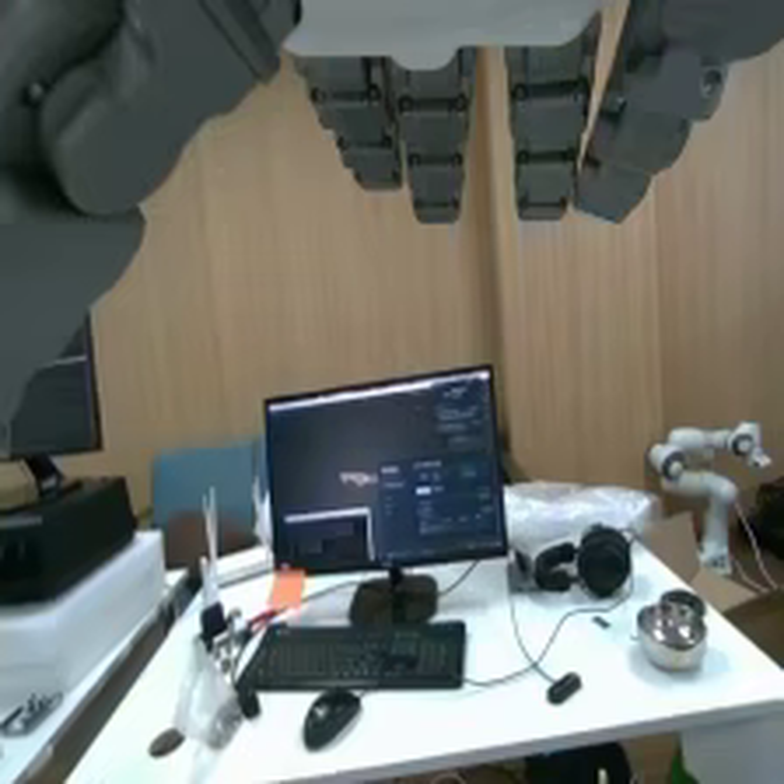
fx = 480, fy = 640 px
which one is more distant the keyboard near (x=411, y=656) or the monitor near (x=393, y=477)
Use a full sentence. In this photo, of the keyboard near (x=411, y=656) and the monitor near (x=393, y=477), the more distant one is the monitor.
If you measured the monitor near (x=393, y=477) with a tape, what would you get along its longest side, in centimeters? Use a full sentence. In the real world, the longest dimension of the monitor near (x=393, y=477) is about 54.1 cm.
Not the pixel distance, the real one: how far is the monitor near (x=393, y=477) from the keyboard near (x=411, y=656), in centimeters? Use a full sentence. The distance separating the monitor near (x=393, y=477) and the keyboard near (x=411, y=656) is roughly 29.8 cm.
